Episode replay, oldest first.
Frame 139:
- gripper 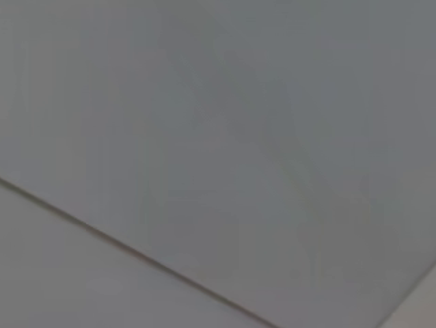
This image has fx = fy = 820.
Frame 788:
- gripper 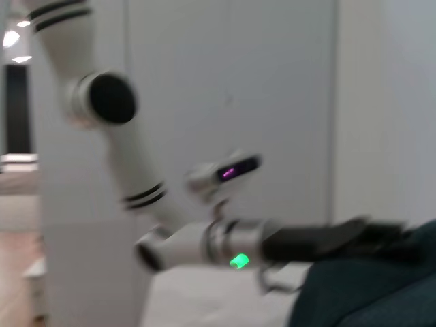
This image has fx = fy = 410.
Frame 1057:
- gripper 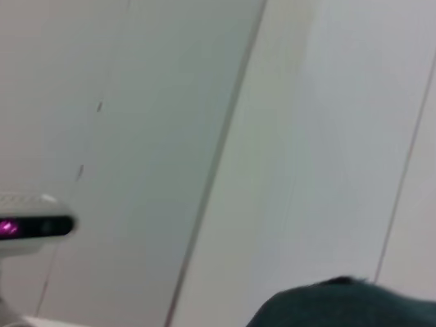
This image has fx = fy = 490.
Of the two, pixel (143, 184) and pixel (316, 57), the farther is pixel (143, 184).
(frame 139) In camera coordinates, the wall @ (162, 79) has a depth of 44 cm.
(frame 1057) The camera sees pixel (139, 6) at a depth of 145 cm.
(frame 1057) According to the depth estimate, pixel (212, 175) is 151 cm from the camera.
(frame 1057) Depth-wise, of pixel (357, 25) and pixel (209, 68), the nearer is pixel (357, 25).
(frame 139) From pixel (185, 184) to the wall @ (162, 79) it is 6 cm.
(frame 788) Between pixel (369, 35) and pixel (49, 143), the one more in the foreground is pixel (369, 35).
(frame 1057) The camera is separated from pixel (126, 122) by 146 cm.
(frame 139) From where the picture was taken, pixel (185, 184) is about 47 cm away.
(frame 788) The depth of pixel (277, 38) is 150 cm.
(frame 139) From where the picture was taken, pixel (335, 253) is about 47 cm away.
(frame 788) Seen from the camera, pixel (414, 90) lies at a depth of 96 cm.
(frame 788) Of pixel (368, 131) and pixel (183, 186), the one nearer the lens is pixel (368, 131).
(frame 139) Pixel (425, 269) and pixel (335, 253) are 5 cm apart.
